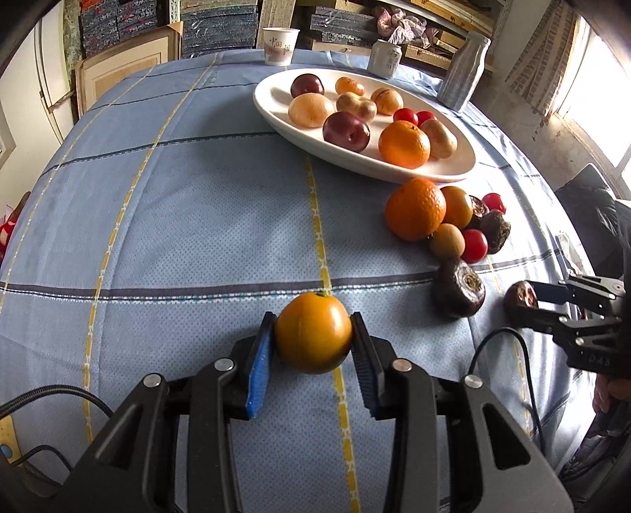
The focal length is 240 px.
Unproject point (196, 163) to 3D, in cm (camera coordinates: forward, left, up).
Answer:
(18.4, 10.2, 8.5)

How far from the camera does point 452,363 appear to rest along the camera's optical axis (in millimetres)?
130

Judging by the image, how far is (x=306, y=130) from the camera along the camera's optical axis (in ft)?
0.695

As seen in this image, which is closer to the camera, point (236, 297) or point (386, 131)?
point (236, 297)

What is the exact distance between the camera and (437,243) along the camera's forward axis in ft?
0.522

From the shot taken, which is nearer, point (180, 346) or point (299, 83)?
point (180, 346)

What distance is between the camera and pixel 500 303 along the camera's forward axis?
6.25 inches

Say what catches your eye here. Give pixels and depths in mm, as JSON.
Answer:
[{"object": "small orange citrus", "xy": [313, 339], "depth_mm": 95}]

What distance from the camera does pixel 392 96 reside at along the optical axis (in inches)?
9.65

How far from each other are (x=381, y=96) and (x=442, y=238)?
0.212m

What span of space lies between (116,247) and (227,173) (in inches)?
4.21

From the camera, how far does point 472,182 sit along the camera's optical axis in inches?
9.50

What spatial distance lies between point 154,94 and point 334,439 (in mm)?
484

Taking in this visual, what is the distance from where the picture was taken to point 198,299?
130 millimetres

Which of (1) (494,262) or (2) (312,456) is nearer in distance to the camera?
(2) (312,456)

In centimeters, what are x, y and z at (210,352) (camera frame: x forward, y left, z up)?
(11.6, 5.5, -5.0)

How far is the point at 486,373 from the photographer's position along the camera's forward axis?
0.127 m

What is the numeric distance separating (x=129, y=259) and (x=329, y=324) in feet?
0.460
